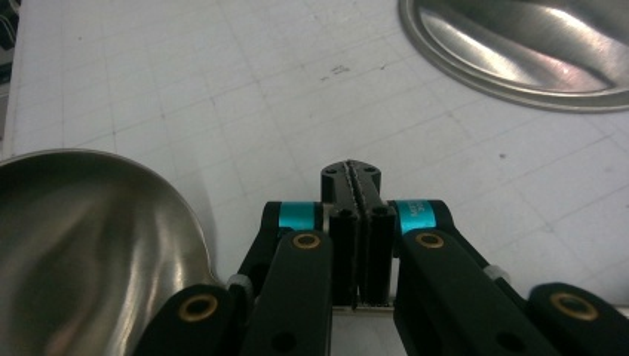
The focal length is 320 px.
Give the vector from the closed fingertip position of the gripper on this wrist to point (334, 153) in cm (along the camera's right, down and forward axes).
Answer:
(0.0, -1.7, 2.2)

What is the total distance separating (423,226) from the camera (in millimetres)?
75

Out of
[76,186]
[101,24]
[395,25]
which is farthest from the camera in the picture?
[101,24]

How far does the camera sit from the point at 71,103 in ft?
0.538

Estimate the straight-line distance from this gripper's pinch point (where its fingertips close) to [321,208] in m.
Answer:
0.031

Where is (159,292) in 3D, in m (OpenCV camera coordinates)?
(-0.053, 0.040, 0.110)

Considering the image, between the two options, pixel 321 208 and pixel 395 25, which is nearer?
pixel 321 208

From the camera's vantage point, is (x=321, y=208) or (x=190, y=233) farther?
(x=190, y=233)

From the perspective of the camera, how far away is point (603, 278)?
0.334 ft

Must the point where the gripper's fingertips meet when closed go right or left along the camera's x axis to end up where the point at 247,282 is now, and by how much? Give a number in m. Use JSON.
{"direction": "left", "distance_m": 0.023}

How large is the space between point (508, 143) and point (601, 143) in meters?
0.035

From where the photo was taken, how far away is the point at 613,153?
0.123 meters

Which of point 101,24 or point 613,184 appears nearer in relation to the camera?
point 613,184

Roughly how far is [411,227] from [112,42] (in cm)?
20.2

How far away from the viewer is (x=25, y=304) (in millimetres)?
102

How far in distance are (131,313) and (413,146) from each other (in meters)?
0.120

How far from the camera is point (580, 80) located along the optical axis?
0.134 m

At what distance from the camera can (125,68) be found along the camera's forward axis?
174mm

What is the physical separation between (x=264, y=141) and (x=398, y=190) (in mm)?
60

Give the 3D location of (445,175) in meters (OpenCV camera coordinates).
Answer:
(0.051, -0.001, 0.124)

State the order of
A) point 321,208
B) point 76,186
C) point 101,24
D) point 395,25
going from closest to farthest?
point 321,208 → point 76,186 → point 395,25 → point 101,24

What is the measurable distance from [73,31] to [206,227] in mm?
170

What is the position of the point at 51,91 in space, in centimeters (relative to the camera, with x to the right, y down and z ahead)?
(-14.0, -4.6, 17.0)

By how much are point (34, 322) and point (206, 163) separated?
76 millimetres

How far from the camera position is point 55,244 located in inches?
4.21

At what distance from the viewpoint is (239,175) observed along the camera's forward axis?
0.437 feet

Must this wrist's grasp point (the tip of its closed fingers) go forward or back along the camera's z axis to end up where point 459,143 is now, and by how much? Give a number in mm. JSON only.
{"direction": "forward", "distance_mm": 19}
